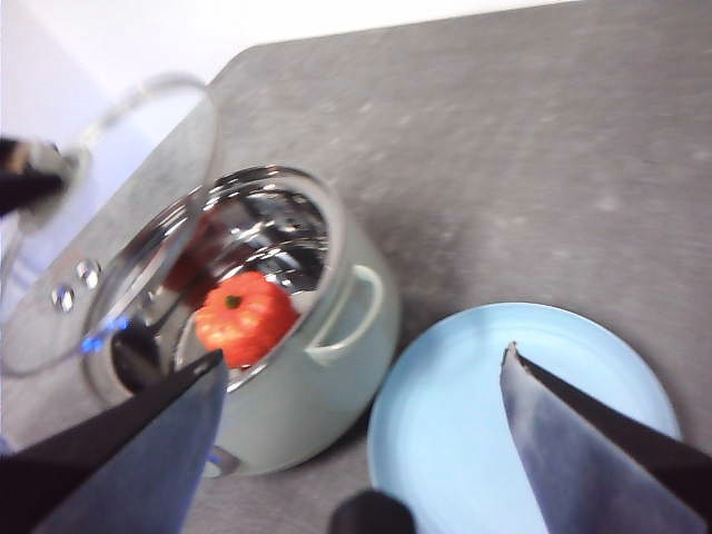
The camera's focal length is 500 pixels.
| fingertips to the plate at pixel <445, 434> | 0.049 m. |
| the orange pumpkin at pixel <245, 315> from gripper fingertips | 0.271 m. |
